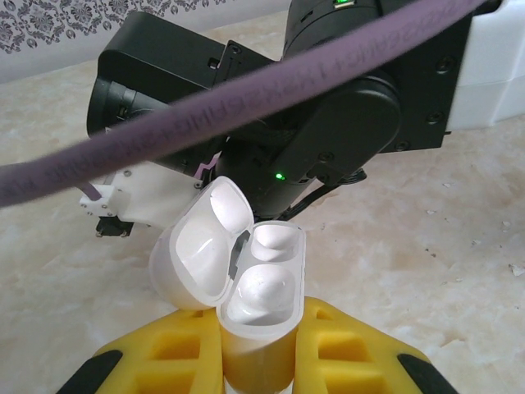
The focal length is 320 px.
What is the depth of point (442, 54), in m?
0.103
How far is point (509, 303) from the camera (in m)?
0.307
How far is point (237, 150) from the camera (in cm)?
17.2
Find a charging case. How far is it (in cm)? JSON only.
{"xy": [228, 264], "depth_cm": 8.9}
